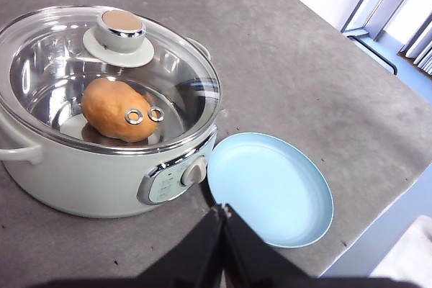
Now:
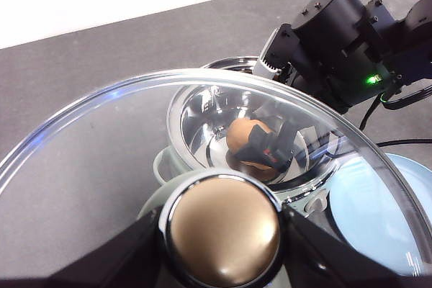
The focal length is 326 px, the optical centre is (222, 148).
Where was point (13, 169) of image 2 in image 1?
out of view
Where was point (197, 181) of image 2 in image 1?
moved
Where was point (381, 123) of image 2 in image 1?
[249, 109]
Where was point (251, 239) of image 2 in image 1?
moved
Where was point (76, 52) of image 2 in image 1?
out of view
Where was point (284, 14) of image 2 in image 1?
[151, 2]
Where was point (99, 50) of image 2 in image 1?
out of view
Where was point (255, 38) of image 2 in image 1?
hidden
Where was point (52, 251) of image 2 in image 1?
out of view
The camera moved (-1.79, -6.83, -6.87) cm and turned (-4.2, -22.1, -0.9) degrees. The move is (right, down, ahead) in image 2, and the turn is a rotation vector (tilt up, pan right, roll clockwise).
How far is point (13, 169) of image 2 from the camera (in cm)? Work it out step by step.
In image 1: out of view, so can't triangulate
Estimated depth ≈ 15.7 cm
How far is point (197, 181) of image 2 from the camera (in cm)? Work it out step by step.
In image 1: it moved, so can't triangulate
Estimated depth ≈ 11.5 cm
